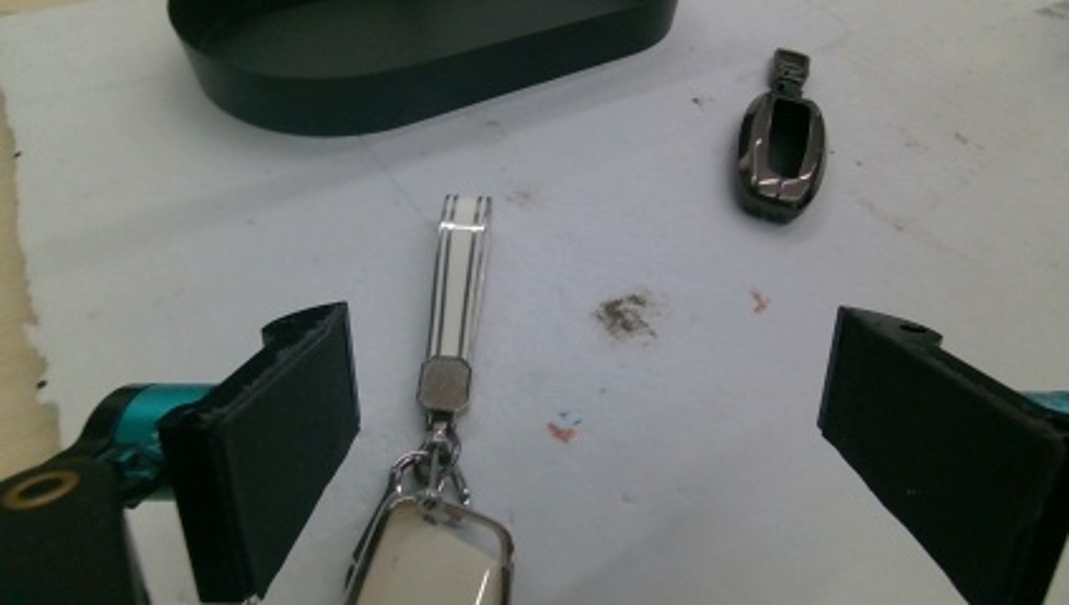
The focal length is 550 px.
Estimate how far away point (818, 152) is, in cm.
25.0
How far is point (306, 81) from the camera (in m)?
0.233
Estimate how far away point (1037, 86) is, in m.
0.339
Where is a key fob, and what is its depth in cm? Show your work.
Pixel: (780, 134)
Endpoints: (739, 134), (825, 134)
Size in the image = 825 - 739 = 86 px
Actual size ≈ 4.1 cm
Depth = focal length × actual size / size in the image = 550 × 4.1 / 86 = 26.2 cm
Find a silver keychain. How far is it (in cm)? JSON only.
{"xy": [432, 558], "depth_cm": 13.6}
